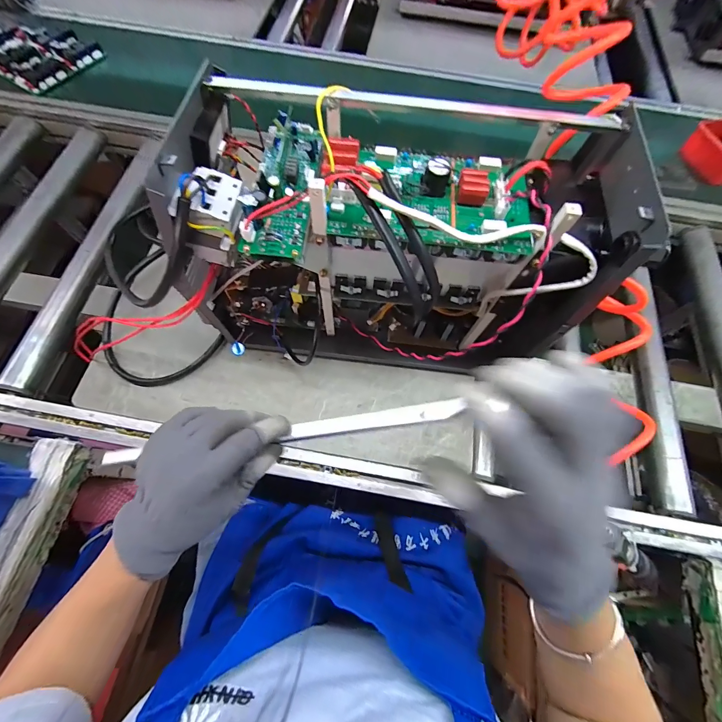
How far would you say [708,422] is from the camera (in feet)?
2.353

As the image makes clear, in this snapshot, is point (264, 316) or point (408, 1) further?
point (408, 1)

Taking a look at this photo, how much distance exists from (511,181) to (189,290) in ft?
1.202

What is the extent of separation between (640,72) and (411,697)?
1.427 m

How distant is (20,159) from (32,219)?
0.784ft

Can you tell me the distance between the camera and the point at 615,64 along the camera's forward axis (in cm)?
95.1

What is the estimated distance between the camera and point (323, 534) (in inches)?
20.03

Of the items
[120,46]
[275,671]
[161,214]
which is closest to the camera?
[275,671]

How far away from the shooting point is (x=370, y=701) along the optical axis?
0.665 feet

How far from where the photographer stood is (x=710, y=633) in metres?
0.411

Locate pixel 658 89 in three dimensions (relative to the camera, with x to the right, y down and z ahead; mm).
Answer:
(806, -736, 899)

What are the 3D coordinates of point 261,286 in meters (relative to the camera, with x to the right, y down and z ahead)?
(-0.159, -0.120, 0.531)

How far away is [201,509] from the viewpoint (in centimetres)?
24.7

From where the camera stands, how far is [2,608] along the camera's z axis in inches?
15.07

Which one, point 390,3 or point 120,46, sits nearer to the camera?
point 120,46

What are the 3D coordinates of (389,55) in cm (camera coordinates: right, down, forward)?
(7.5, -80.4, 87.5)

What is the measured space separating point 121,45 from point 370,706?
50.69 inches

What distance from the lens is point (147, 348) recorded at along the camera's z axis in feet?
1.716

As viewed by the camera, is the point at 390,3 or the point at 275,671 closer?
the point at 275,671

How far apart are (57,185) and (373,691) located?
3.185ft

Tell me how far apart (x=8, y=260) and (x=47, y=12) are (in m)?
0.801

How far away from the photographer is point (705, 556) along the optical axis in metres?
0.435

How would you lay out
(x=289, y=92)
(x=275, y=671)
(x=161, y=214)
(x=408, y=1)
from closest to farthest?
(x=275, y=671), (x=161, y=214), (x=289, y=92), (x=408, y=1)
